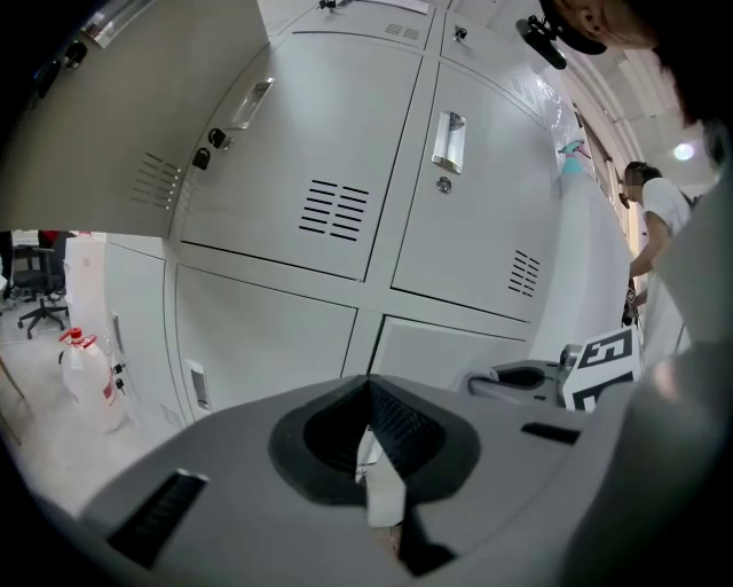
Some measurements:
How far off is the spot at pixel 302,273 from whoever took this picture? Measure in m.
About 0.183 m
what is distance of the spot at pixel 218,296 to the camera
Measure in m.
About 0.175 m
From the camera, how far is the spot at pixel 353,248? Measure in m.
About 0.185 m
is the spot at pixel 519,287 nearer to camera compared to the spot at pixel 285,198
No
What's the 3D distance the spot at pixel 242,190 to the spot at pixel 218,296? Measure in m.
About 0.132 m
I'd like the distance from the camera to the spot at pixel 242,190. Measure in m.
About 0.161 m
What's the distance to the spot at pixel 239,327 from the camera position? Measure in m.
About 0.183 m
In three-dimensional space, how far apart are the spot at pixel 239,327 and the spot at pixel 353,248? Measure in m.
About 0.169 m
